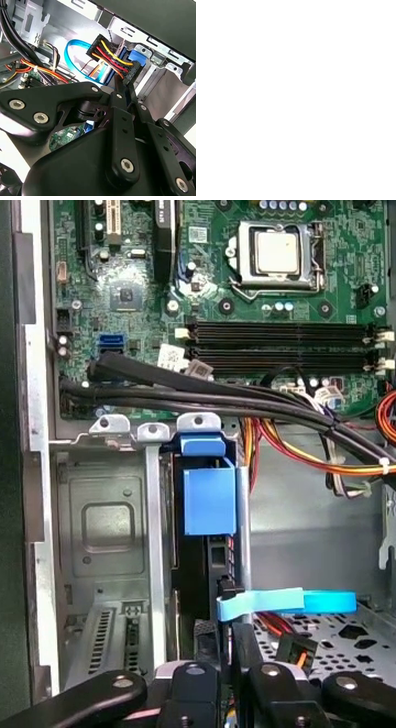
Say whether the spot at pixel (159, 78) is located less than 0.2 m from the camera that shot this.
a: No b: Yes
a
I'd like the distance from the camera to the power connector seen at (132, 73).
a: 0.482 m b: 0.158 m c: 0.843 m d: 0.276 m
b
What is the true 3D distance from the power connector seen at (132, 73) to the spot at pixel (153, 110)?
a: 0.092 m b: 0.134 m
b
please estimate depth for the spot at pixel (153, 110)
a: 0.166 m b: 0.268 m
b
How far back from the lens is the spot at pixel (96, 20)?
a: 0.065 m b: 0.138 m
b
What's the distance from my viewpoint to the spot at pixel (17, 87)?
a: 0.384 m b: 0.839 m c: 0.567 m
a
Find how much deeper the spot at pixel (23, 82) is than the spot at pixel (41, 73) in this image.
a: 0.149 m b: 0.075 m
b
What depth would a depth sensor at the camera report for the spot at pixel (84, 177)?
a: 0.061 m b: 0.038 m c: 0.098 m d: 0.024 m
a
